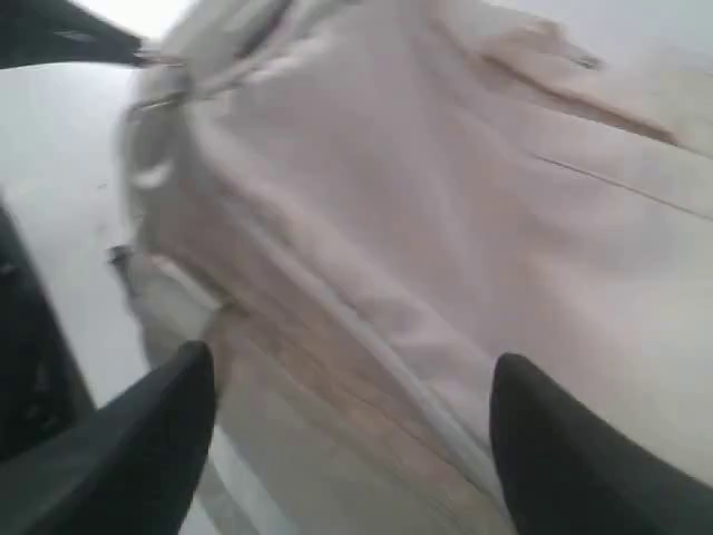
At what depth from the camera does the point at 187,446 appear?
10.1 cm

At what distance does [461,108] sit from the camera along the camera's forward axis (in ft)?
1.27

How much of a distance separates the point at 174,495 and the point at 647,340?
0.913ft

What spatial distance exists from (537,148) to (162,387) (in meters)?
0.32

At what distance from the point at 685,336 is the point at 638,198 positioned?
0.275 ft

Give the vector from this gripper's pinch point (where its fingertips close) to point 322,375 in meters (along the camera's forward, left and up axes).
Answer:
(0.161, 0.016, -0.036)

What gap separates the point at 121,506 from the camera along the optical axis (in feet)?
0.24

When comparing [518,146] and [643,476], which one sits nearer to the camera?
[643,476]

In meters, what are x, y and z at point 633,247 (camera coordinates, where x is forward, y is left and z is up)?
(0.322, -0.162, -0.004)

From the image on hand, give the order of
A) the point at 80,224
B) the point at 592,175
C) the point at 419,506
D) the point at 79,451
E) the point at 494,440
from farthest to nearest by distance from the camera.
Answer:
the point at 80,224 > the point at 592,175 > the point at 419,506 > the point at 494,440 > the point at 79,451

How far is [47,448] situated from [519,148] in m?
0.34

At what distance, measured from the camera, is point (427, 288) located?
324 mm

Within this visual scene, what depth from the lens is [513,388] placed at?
10.3 centimetres

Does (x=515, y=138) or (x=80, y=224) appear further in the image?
(x=80, y=224)

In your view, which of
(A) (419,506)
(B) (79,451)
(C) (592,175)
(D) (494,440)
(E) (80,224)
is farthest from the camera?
(E) (80,224)

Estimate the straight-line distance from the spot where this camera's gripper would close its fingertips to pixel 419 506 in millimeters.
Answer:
153

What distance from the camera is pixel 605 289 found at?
1.036 feet

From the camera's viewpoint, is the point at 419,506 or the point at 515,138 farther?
the point at 515,138

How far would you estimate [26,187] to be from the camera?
547 millimetres

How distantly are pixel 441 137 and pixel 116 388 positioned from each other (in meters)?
0.31

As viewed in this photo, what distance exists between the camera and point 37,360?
0.46 meters

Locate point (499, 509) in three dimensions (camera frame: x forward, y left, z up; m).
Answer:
(0.231, -0.060, -0.112)

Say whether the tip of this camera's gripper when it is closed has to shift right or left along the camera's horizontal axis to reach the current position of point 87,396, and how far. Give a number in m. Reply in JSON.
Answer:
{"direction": "left", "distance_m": 0.211}

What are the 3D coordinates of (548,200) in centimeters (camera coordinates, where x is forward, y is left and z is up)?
(34.4, -12.1, 2.6)

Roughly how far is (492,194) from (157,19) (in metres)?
0.47

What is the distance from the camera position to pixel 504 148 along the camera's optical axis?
369 mm

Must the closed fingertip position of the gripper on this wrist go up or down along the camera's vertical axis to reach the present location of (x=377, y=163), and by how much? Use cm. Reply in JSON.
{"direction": "up", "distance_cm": 8.1}
